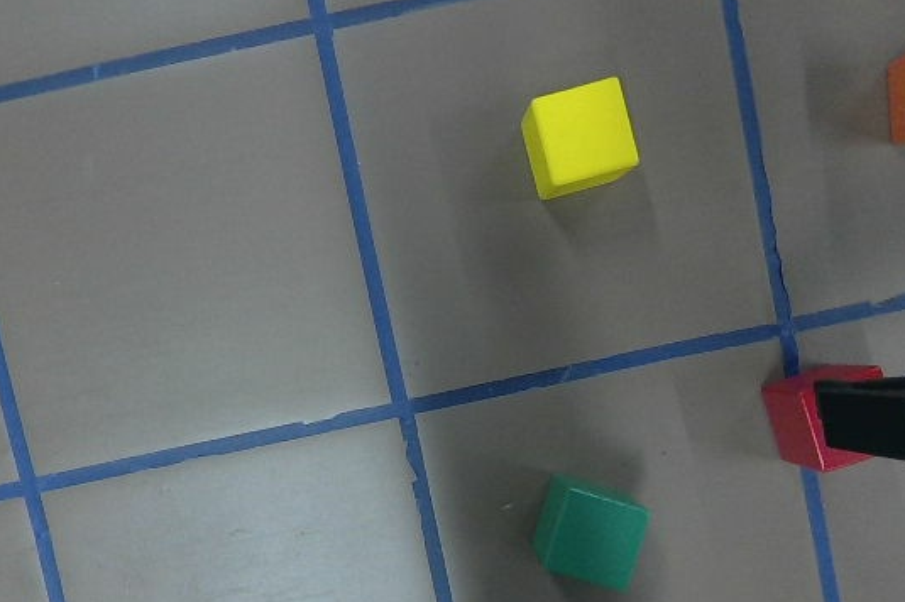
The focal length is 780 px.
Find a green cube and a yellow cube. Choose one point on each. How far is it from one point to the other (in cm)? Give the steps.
Green cube: at (591, 531), depth ≈ 44.2 cm
Yellow cube: at (575, 129), depth ≈ 43.0 cm
Offset across the image ≈ 22.4 cm
Depth offset = 44.2 - 43.0 = 1.2 cm
Straight-line distance = √(offset across the image² + depth offset²) = √(22.4² + 1.2²) = 22.4 cm
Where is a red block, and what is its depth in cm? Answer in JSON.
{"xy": [790, 399], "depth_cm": 45.3}
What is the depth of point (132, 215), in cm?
48.0
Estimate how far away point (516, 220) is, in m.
0.480
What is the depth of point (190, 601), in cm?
49.5
